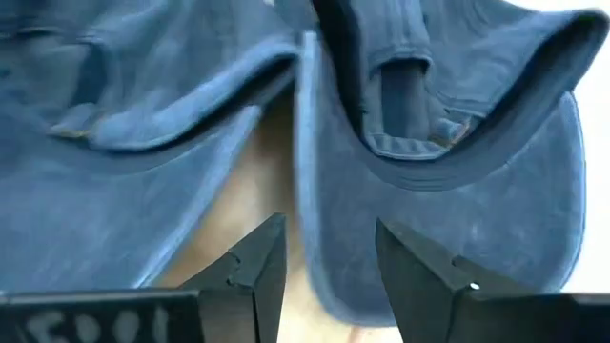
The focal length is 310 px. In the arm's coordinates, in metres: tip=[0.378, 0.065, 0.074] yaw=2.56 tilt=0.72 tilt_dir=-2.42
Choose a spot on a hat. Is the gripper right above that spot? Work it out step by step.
Hat: pixel (439, 138)
Spot straight below the gripper: (299, 249)
Gap right in the picture ≈ 0.085 m
Gap up in the picture ≈ 0.067 m
Picture right, in the arm's axes = (cos(yaw), sin(yaw)) = (cos(2.56), sin(2.56)) = (-0.836, 0.549)
Picture up, in the arm's axes = (-sin(yaw), cos(yaw)) = (-0.549, -0.836)
Move = gap right · picture right + gap up · picture up = 0.085 · (-0.836, 0.549) + 0.067 · (-0.549, -0.836) = (-0.108, -0.009) m
Goal = tip + move = (0.378, 0.065) + (-0.108, -0.009) = (0.270, 0.056) m
Length of the move = √((-0.108)² + (-0.009)²) = 0.108 m
Lined up (within 0.02 m)? 0.108 ≥ 0.02, so no
